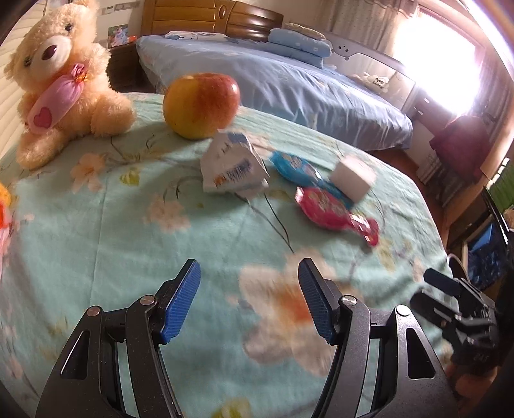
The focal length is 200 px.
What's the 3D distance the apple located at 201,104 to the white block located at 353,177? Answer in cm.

17.6 cm

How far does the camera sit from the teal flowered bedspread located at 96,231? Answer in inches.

4.9 in

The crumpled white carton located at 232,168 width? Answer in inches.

2.3 in

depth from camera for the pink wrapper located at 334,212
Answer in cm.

17.4 cm

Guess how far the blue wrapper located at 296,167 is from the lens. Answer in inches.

7.9 in

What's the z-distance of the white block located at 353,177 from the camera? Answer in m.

0.189 m

